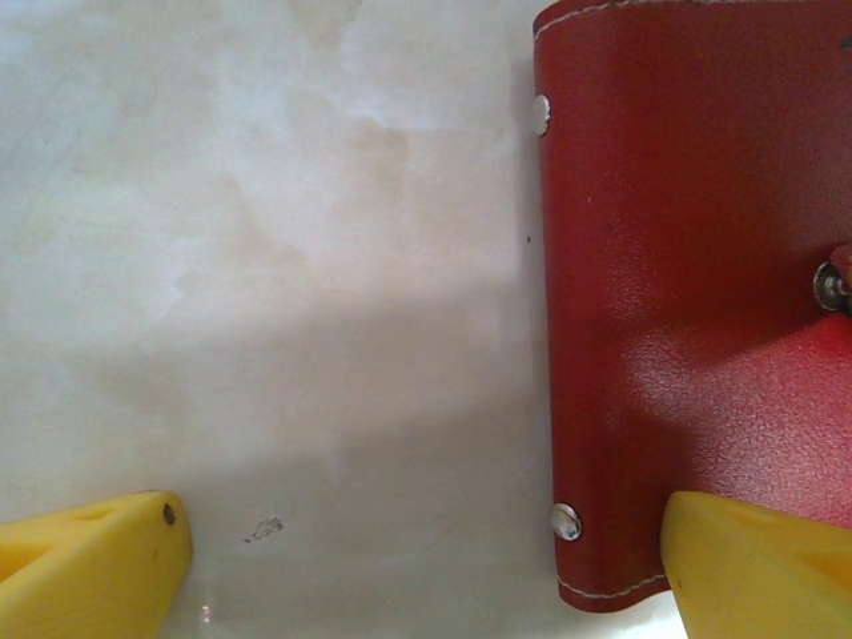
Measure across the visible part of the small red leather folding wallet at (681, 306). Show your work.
Physical span: about 4.8 cm
Opposite edges: (547, 306), (819, 306)
Span in the image = 819 - 547 = 272 px
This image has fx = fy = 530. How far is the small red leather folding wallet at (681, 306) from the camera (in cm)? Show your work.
Distance = focal length * physical span / span in the image = 530 * 4.8 / 272 = 9.4 cm
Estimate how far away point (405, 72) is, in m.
0.095
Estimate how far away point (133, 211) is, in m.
0.090
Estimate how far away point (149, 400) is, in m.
0.091
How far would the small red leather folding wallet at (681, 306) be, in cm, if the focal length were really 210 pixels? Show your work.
Distance = focal length * physical span / span in the image = 210 * 4.8 / 272 = 3.7 cm
